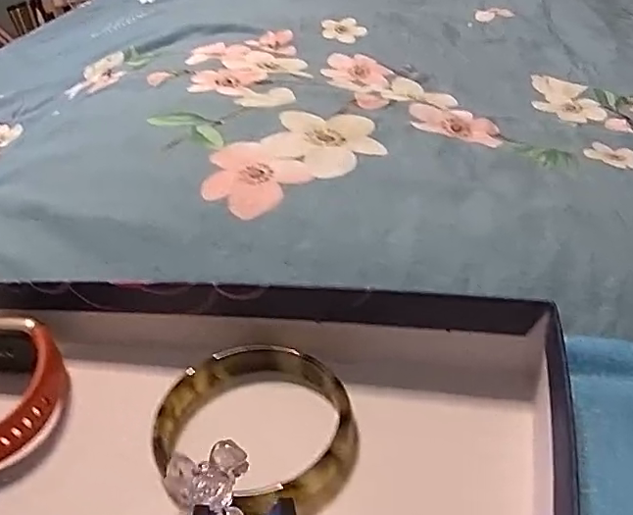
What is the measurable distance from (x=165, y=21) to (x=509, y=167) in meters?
0.603

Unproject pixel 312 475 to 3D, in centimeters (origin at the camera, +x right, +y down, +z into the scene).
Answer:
(-0.1, 5.8, 15.6)

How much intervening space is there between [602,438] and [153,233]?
1.047 feet

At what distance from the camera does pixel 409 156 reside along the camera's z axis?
1.478 ft

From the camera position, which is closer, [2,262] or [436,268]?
[436,268]

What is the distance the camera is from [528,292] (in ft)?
1.071

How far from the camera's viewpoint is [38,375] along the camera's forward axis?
0.606 ft

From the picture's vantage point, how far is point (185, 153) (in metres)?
0.453

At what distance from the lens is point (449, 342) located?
0.181 meters

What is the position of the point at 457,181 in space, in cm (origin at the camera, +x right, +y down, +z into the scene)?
(10.0, -5.5, 41.9)

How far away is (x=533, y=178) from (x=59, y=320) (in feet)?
1.140

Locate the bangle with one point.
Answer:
(255, 423)

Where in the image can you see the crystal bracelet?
(210,485)

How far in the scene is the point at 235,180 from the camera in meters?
0.425

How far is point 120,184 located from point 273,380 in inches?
11.51

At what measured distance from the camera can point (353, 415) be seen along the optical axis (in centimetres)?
17.4

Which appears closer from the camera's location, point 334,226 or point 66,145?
point 334,226

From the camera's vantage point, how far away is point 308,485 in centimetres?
15.5

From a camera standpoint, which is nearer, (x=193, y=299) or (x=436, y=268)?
(x=193, y=299)
